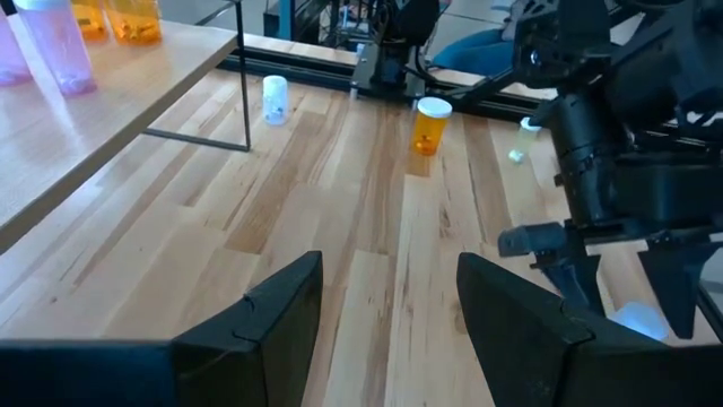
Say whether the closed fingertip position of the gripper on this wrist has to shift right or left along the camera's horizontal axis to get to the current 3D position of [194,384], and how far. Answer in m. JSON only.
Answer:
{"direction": "left", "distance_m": 0.027}

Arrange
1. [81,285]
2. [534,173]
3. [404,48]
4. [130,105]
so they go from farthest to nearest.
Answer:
[404,48]
[534,173]
[81,285]
[130,105]

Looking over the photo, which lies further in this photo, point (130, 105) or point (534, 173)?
point (534, 173)

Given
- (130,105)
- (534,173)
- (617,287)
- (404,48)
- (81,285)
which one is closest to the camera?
(130,105)

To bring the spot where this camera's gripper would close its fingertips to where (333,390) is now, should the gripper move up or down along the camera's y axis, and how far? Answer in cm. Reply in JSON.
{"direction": "down", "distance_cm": 11.8}

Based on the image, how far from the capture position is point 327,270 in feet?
1.150

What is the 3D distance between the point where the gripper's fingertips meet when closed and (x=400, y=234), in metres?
0.290

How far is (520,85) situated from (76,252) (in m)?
0.753

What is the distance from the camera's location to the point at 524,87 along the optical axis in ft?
2.352

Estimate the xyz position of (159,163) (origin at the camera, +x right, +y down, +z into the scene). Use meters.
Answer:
(-0.244, -0.051, 0.435)

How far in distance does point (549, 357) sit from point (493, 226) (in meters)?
0.380

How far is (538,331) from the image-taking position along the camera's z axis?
0.068 meters

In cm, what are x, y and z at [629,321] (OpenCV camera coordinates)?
(20.8, 9.0, 28.3)

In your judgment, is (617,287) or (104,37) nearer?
(104,37)

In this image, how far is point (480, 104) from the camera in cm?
62.1

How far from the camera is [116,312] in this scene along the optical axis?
11.52 inches

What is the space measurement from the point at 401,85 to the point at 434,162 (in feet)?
0.602

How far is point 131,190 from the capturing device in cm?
39.5

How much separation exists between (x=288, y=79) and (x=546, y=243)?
51.2 centimetres

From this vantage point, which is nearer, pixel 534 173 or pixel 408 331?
pixel 408 331

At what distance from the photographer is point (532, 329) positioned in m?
0.069

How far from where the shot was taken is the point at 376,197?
0.437 m

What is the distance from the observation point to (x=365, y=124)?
0.558 metres

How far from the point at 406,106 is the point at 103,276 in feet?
1.584

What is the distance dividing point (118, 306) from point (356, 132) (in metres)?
0.362

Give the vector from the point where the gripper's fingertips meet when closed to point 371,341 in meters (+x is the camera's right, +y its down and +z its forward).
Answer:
(-0.004, 0.093, 0.193)

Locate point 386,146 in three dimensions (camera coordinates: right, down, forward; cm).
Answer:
(3.3, -8.5, 52.2)
